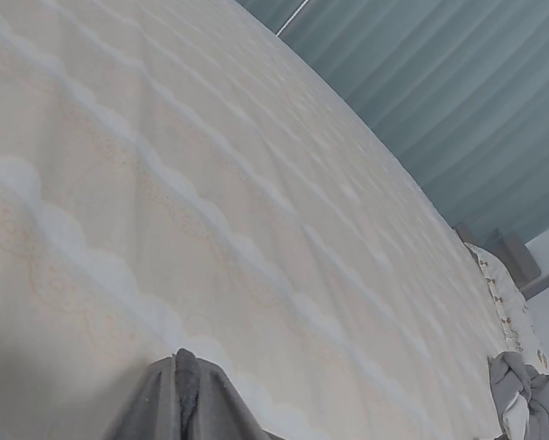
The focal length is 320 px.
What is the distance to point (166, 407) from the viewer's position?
0.067 meters

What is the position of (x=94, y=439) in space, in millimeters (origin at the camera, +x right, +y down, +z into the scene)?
(-51, 70, 75)

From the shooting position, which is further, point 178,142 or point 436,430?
point 436,430

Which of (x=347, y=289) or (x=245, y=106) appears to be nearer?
(x=347, y=289)

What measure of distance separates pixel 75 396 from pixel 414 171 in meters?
1.700

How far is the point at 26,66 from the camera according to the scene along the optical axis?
13.1 centimetres

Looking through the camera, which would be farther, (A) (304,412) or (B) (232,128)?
(B) (232,128)

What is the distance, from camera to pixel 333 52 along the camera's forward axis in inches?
52.40

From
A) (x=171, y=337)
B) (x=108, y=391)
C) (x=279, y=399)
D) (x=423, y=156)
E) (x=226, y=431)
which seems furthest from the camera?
(x=423, y=156)

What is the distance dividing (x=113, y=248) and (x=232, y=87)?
0.272 metres

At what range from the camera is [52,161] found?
0.384ft

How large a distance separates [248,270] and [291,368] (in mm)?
59

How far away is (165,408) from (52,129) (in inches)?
5.39

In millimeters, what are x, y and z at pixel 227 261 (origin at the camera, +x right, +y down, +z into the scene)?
(-25, 23, 173)

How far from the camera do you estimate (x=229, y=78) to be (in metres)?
0.353

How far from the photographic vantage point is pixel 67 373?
0.082 meters

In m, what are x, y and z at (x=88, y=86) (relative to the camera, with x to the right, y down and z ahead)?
(-0.112, -0.085, 0.163)

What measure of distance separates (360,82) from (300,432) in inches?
58.43

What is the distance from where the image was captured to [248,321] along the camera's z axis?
0.523ft

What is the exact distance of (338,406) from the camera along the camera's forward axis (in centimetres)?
17.7

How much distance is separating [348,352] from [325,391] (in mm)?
44

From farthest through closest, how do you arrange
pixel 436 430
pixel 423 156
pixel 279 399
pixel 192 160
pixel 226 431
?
1. pixel 423 156
2. pixel 436 430
3. pixel 192 160
4. pixel 279 399
5. pixel 226 431

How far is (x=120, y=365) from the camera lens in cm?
9.8
